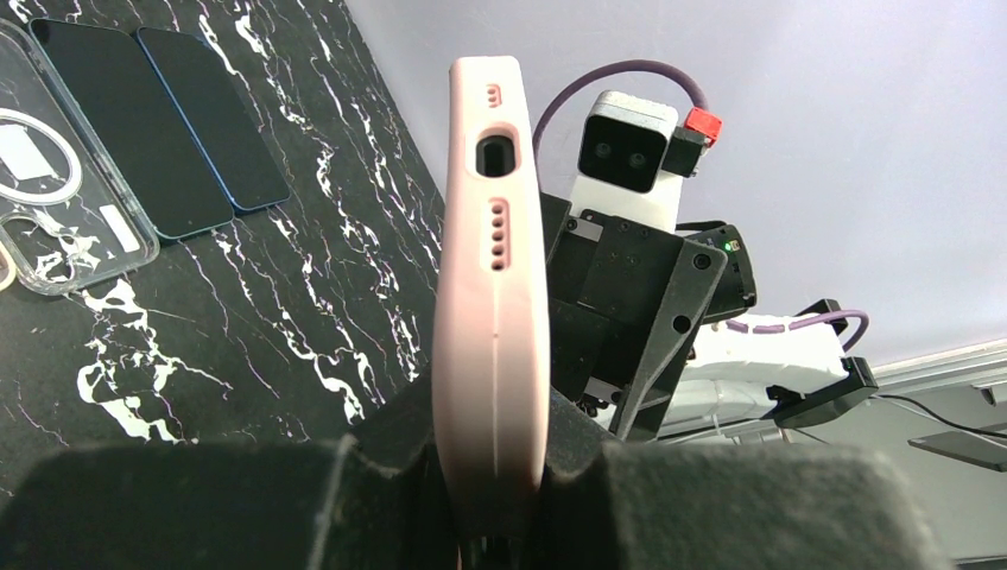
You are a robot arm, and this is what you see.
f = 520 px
Set the gripper width for the pink phone case at (491, 315): how wide is it? Answer in a sentence.
The estimated width of the pink phone case at (491, 315) is 1.4 centimetres.

From this vantage point, how far off is the pink phone case at (491, 315)? Answer in a sentence.
The image puts the pink phone case at (491, 315) at a depth of 6.5 centimetres.

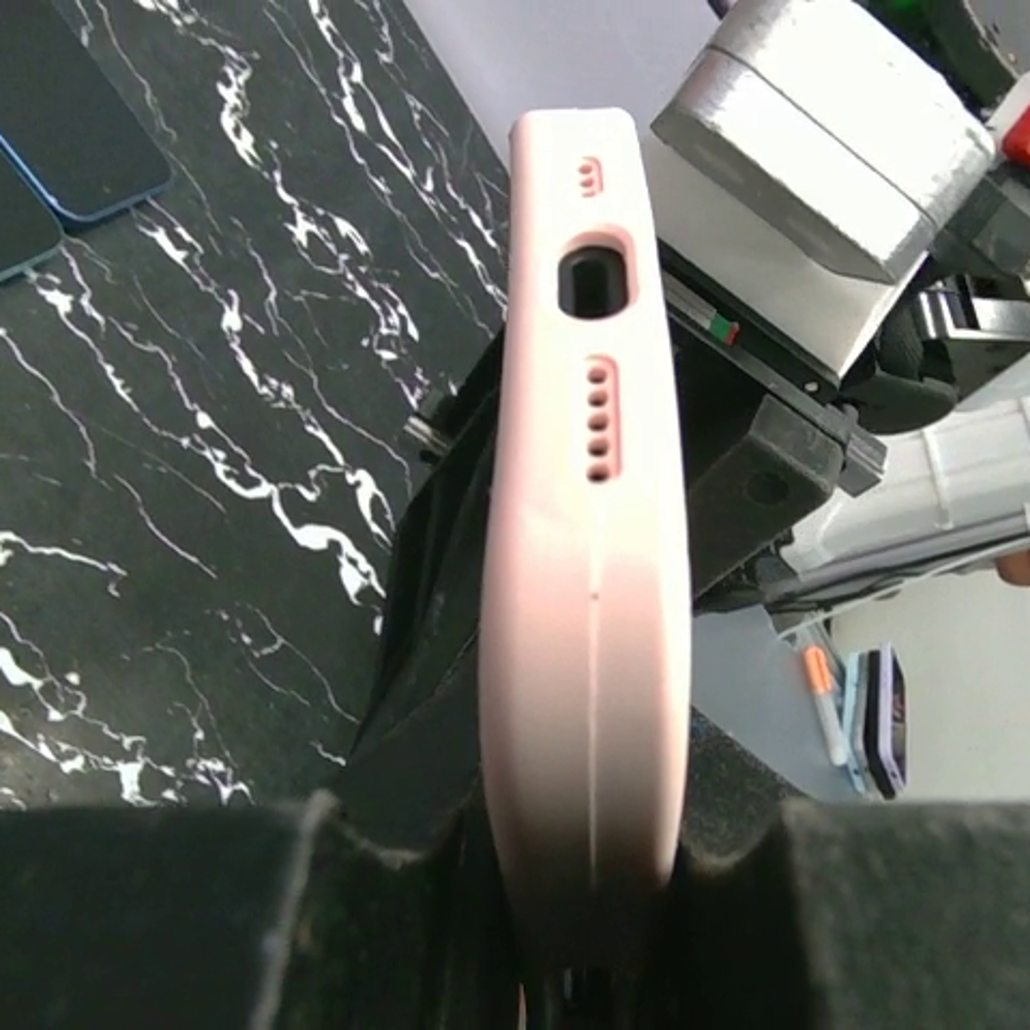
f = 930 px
From this vantage point, how far off is the pink phone case? Answer in a sentence.
The image puts the pink phone case at a depth of 6.0 centimetres.

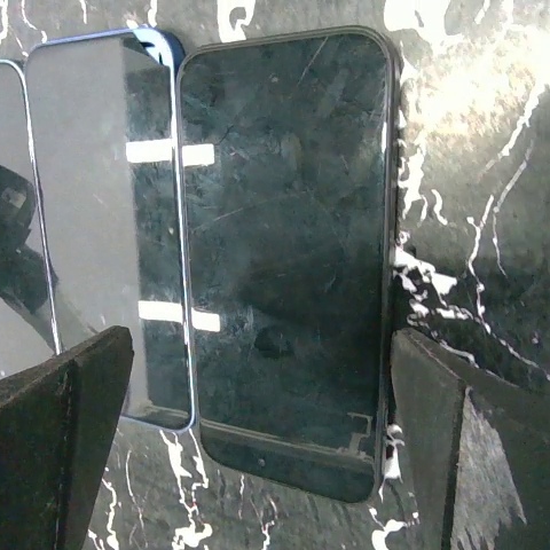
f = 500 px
From this vantage point, how far off is the phone at (285, 96)? Answer in a sentence.
The image puts the phone at (285, 96) at a depth of 14.9 centimetres.

